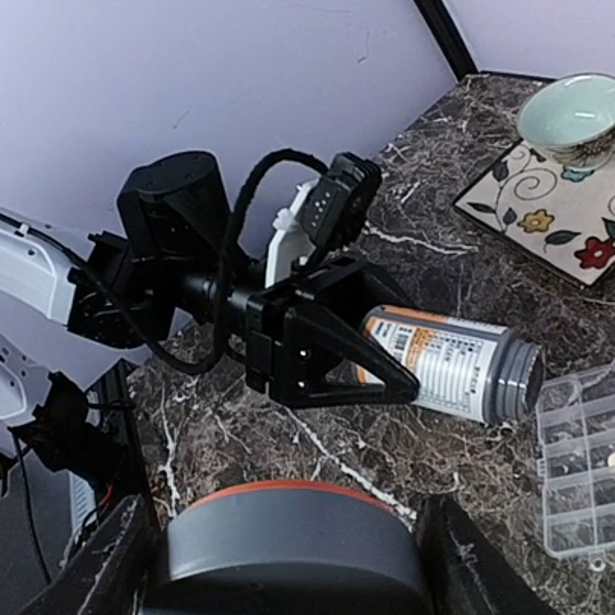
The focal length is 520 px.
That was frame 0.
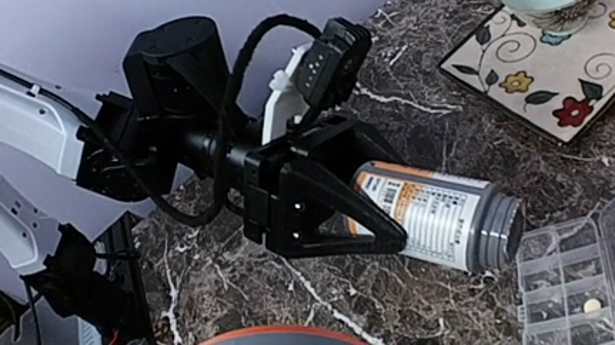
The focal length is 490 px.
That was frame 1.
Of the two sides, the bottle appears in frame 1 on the right.
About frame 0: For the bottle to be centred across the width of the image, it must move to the left.
